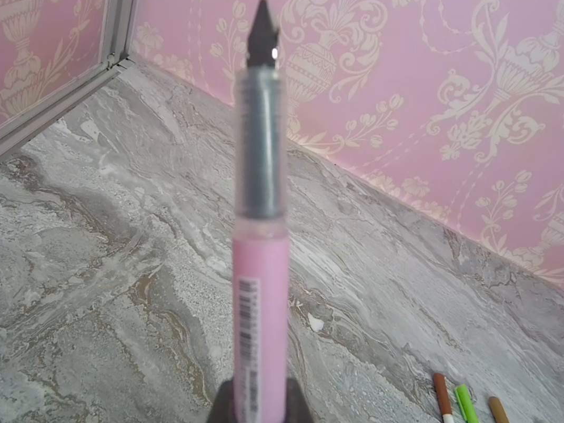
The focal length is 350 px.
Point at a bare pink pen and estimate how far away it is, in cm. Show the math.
Location: (260, 247)
Opposite edges: (232, 256), (288, 256)
Span in the image = 288 - 232 = 56 px
True span ≈ 1.1 cm
Depth = focal length · true span / span in the image = 350 · 1.1 / 56 = 6.9 cm
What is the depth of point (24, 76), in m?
0.460
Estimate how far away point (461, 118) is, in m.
0.592
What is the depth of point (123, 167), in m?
0.438
